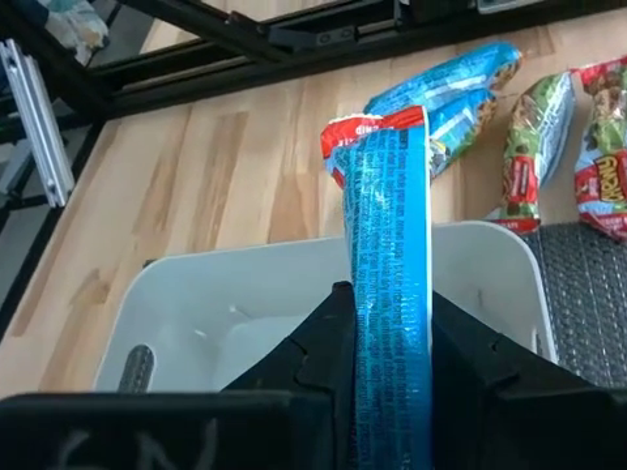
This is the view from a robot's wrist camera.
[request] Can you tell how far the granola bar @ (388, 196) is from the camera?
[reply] Roughly 9.3 centimeters.
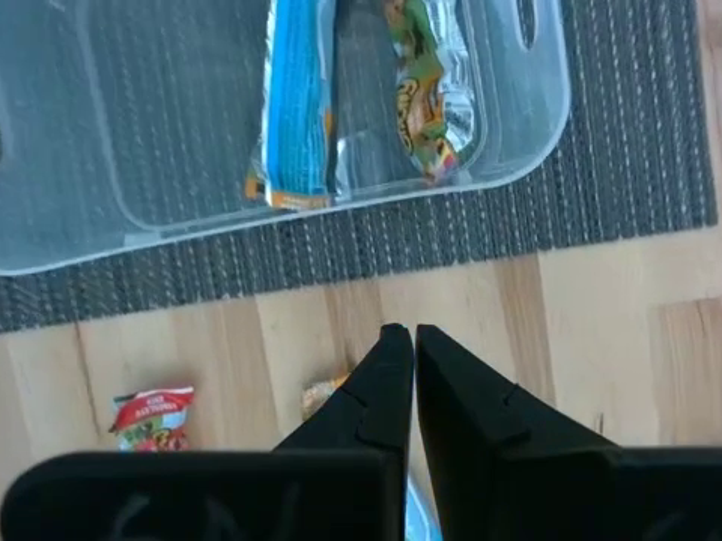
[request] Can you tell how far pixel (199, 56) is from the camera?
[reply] Roughly 22.2 centimeters.
